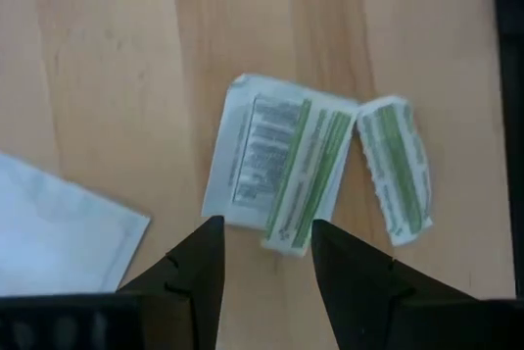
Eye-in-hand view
Q1. From the image, estimate how long the narrower green strip near x=396, y=169 really is.
A1. 6.1 centimeters

Q2. Tell me the distance from the viewpoint to the plain white packet near x=25, y=227.
A2. 10.6 centimeters

Q3. Give an estimate of the distance between the green-striped packet near x=306, y=177 and the plain white packet near x=25, y=227.
A3. 10.1 centimeters

